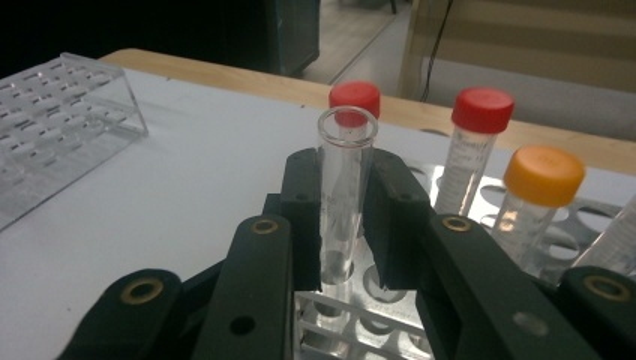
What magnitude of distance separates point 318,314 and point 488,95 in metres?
0.114

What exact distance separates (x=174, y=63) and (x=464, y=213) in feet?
1.713

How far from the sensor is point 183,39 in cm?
131.6

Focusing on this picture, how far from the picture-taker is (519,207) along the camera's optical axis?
11.1 cm

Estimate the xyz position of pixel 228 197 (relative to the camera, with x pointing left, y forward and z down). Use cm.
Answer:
(7.4, 27.3, 1.5)

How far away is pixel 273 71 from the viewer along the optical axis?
1.569 meters

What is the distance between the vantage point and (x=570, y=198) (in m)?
0.102

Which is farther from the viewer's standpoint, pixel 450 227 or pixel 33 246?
pixel 33 246

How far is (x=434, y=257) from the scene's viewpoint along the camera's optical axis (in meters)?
0.070

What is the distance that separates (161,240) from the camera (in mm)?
240

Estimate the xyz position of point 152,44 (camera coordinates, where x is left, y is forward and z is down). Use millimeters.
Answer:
(623, 1220, -511)

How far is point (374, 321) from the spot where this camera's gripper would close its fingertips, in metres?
0.055

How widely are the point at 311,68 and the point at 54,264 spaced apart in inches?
79.63

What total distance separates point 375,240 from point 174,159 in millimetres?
270

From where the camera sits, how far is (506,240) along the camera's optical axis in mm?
122

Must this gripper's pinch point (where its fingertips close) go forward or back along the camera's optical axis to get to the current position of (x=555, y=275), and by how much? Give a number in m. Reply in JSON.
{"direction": "forward", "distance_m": 0.022}

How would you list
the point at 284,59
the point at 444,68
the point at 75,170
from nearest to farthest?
the point at 75,170
the point at 284,59
the point at 444,68

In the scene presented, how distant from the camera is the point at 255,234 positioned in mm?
69

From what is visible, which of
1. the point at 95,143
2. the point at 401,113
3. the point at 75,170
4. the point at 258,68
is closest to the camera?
the point at 75,170

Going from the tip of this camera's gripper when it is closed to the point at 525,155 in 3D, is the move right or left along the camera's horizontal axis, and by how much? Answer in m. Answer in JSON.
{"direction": "right", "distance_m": 0.060}

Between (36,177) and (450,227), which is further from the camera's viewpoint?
(36,177)

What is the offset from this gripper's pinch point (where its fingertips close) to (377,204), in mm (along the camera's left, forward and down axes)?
(-7, -25, 0)

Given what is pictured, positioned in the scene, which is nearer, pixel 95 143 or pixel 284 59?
pixel 95 143

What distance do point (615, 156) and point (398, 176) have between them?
39.6 centimetres

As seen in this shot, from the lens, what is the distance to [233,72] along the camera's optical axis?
1.652ft

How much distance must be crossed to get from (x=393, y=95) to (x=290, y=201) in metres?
1.882

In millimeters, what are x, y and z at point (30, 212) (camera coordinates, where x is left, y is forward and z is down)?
(230, 259, 26)
